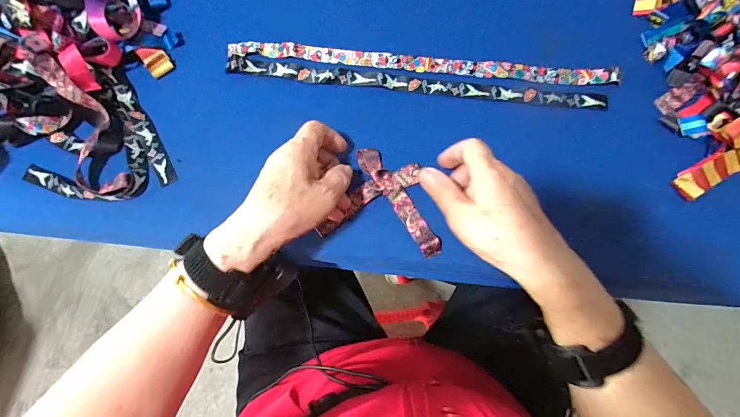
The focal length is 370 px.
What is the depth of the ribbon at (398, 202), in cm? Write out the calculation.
Edges: (316, 227), (441, 251)
Actual size ≈ 13.3 cm
Size in the image = √((441 - 316)² + (251 - 227)²) = 127 px
Depth = focal length × actual size / size in the image = 370 × 13.3 / 127 = 38.7 cm
